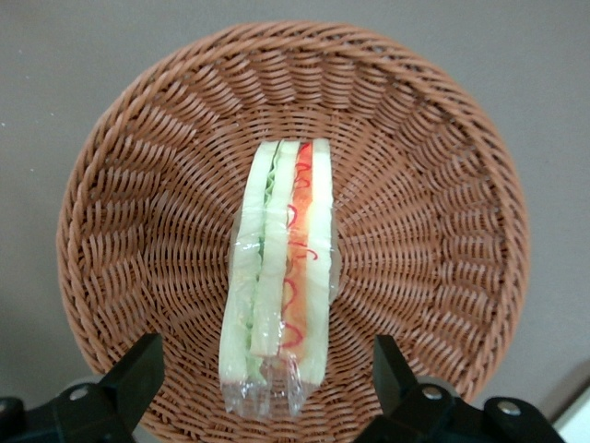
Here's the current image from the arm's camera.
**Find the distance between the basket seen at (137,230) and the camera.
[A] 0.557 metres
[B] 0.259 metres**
[B] 0.259 metres

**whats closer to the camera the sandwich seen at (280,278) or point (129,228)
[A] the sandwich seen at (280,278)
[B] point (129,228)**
[A] the sandwich seen at (280,278)

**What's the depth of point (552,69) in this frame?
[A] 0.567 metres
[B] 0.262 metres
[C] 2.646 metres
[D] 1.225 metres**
[B] 0.262 metres

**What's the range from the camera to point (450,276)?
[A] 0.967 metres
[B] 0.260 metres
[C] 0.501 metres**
[B] 0.260 metres

